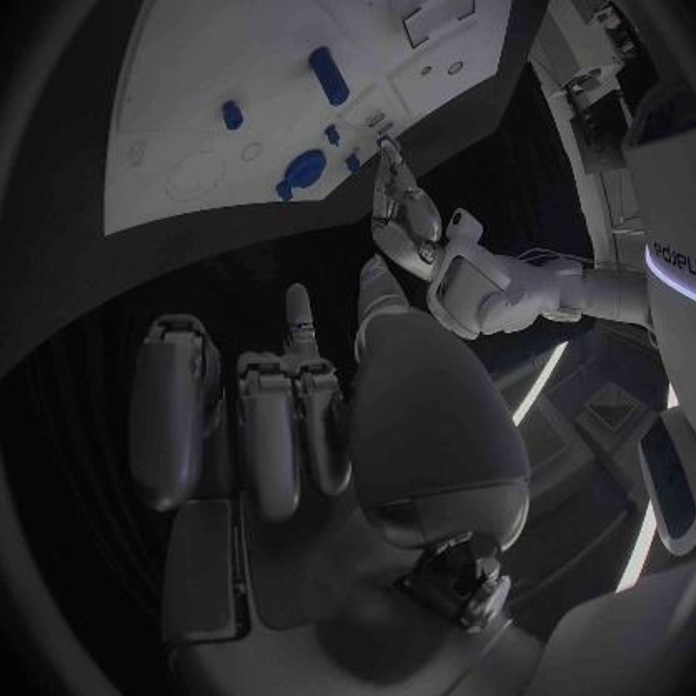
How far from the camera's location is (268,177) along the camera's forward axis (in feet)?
0.827

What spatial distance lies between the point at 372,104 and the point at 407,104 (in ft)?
0.219

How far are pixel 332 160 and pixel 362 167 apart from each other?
11.2 cm

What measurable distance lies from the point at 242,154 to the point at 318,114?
0.295 feet

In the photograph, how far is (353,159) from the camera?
315mm

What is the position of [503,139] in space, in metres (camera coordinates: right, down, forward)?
(0.920, -0.980, 0.887)

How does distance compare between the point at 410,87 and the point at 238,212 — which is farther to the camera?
the point at 238,212

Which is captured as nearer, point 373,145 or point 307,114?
point 307,114

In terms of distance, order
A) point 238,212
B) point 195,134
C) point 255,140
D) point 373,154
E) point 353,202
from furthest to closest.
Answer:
point 353,202 > point 373,154 > point 238,212 > point 255,140 > point 195,134

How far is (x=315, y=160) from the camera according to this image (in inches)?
10.10

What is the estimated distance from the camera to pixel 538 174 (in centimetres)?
85.5

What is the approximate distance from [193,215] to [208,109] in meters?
0.158

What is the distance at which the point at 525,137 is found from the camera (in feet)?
2.717

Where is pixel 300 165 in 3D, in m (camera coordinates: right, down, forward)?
(-0.064, -0.190, 0.250)

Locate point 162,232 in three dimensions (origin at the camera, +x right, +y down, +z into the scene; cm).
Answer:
(-22.9, -10.9, 20.2)

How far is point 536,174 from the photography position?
86.0 cm

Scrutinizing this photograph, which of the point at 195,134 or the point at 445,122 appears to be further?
the point at 445,122

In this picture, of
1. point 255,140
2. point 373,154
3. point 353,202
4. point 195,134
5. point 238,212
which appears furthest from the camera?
point 353,202

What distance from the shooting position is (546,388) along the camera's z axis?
6.407 feet

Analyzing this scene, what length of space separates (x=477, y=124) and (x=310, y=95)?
1.660 ft

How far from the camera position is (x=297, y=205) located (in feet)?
1.295

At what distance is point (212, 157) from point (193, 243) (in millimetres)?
160

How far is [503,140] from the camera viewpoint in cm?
89.1
